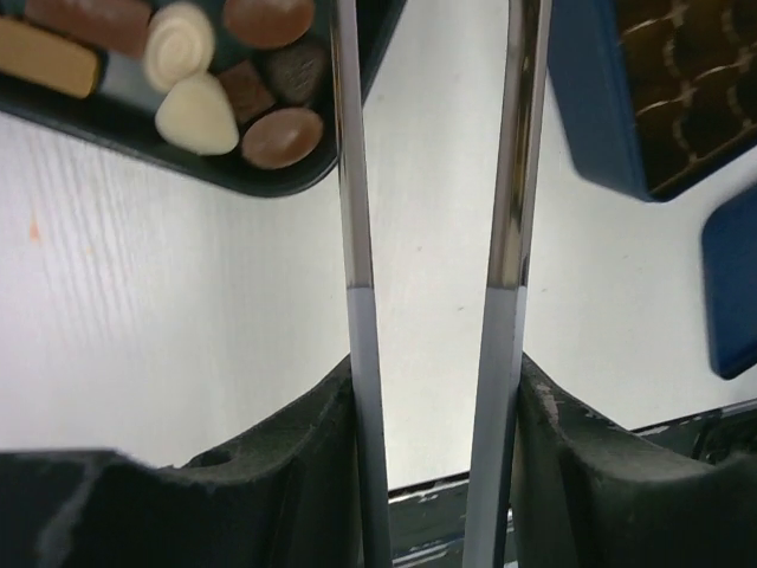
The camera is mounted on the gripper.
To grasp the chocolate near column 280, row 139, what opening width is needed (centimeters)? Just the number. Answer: 2.3
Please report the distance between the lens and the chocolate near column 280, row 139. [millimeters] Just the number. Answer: 229
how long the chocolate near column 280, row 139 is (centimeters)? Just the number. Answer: 3.9
